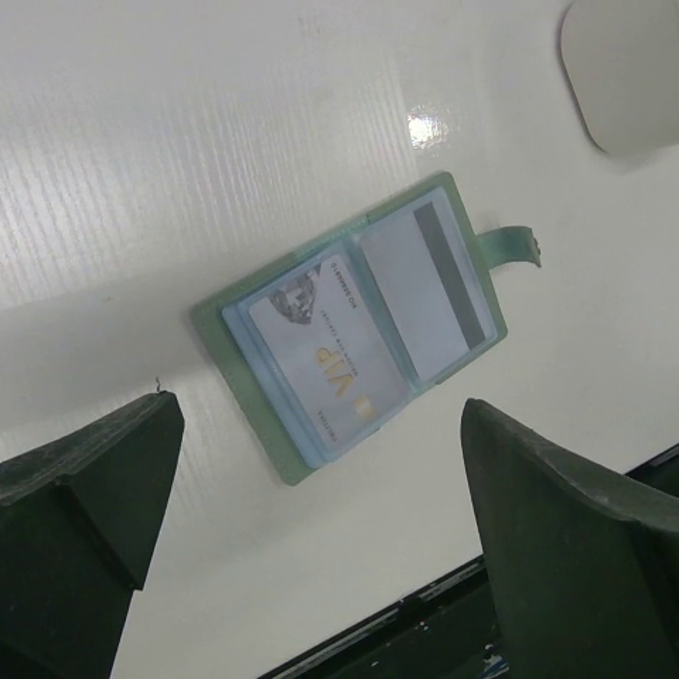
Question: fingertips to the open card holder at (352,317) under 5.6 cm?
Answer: No

